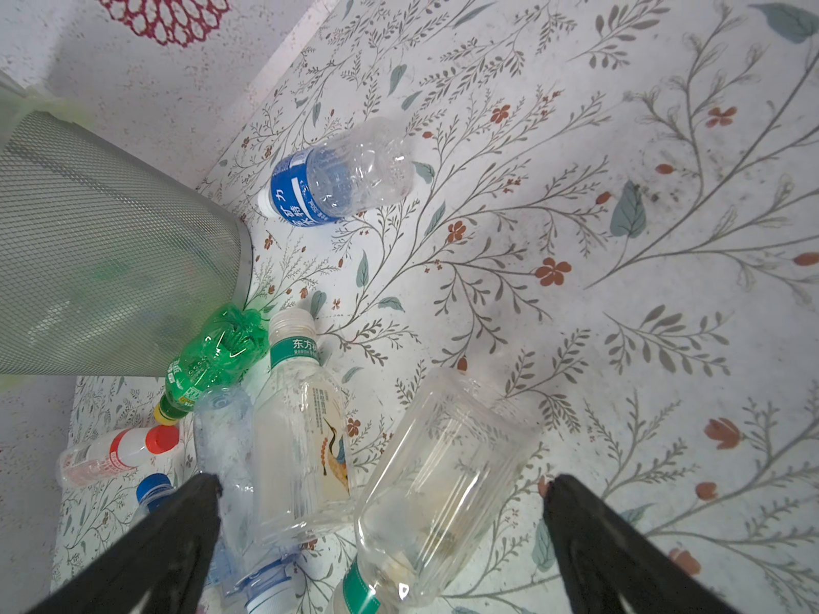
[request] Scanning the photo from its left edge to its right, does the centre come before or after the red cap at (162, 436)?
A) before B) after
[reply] B)
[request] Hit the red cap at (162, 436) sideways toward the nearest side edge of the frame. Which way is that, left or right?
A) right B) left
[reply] B)
